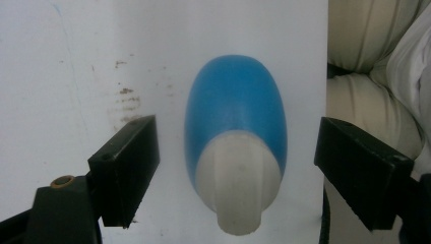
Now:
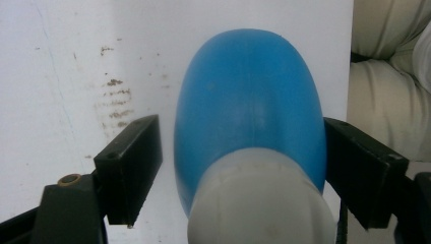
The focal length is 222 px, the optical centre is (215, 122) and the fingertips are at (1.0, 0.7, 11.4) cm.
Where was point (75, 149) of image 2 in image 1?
[88, 150]
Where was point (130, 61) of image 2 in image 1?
[140, 73]
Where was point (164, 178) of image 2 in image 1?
[162, 178]
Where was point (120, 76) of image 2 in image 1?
[131, 86]
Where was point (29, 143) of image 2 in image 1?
[48, 144]
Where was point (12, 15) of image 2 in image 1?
[42, 34]
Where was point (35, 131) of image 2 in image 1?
[53, 133]
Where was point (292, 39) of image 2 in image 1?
[269, 62]
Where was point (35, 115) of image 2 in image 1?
[54, 119]
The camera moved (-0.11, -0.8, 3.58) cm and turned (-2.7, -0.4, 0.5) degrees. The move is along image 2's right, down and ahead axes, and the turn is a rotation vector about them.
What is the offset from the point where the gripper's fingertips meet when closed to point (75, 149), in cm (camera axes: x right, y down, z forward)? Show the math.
Match in image 1: (88, 150)
Lens distortion: small
With the camera's turn undone = (88, 150) rotated by (2.7, 0.4, -0.5) degrees = (91, 140)
Parallax in x = 91 - 75 = 16 px
Pixels from centre = 91 - 215 = -124 px
Depth = (focal length * move right - pixels from centre * move ahead) / parallax = (222 * (-0.11) - (-124) * 3.58) / 16 = (-24.42 - (-443.92)) / 16 = 419.5 / 16 = 26.2 cm
Right of the camera ≈ -16.7 cm
Down from the camera ≈ 3.3 cm
Offset = (right, down, depth) - fingertips = (-16.7, 3.3, 26.2) - (1.0, 0.7, 11.4) = (-17.7, 2.6, 14.8) cm
Would closing now pinch that exact spot? no
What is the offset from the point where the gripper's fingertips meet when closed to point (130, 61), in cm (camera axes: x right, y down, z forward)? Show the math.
Match in image 1: (140, 73)
Lens distortion: small, but there's too little parallax to triangulate reliably
Depth ≈ 22.3 cm
Right of the camera = (x - centre x) * depth / focal length = (130 - 215) * 22.3 / 222 = -8.5 cm
Down from the camera = (y - centre y) * depth / focal length = (61 - 122) * 22.3 / 222 = -6.1 cm
Offset = (right, down, depth) - fingertips = (-8.5, -6.1, 22.3) - (1.0, 0.7, 11.4) = (-9.5, -6.8, 10.9) cm
Would closing now pinch that exact spot? no
